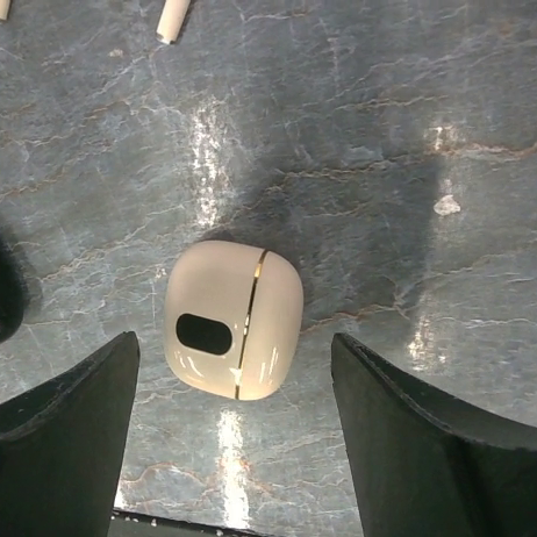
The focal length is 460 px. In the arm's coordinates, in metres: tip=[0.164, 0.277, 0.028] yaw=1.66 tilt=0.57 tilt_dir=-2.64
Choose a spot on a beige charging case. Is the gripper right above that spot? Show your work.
Beige charging case: at (234, 299)
Going straight down, the gripper lands at: (234, 343)
Error right in the image ≈ 0.002 m
Error up in the image ≈ 0.018 m
Image right, in the arm's axes = (cos(yaw), sin(yaw)) = (cos(1.66), sin(1.66)) = (-0.089, 0.996)
Image up, in the arm's axes = (-sin(yaw), cos(yaw)) = (-0.996, -0.089)
Move = error right · image right + error up · image up = 0.002 · (-0.089, 0.996) + 0.018 · (-0.996, -0.089) = (-0.018, 0.000) m
Goal = tip + move = (0.164, 0.277) + (-0.018, 0.000) = (0.146, 0.277) m
Length of the move = √((-0.018)² + 0.000²) = 0.018 m
Lined up (within 0.02 m)? 0.018 < 0.02, so yes
